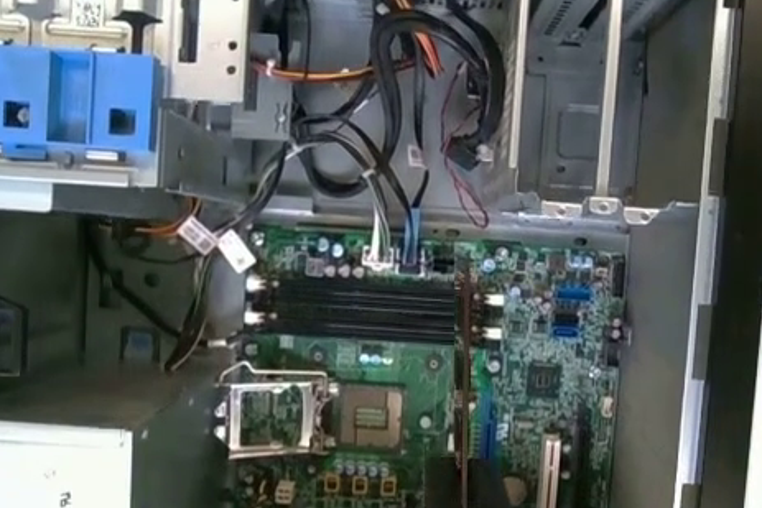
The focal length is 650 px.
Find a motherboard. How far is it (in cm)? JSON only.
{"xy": [343, 316], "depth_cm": 41.4}
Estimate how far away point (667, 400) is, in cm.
30.7
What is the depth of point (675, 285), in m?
0.301
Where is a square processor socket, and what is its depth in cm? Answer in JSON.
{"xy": [372, 410], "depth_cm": 42.2}
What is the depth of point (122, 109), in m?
0.262
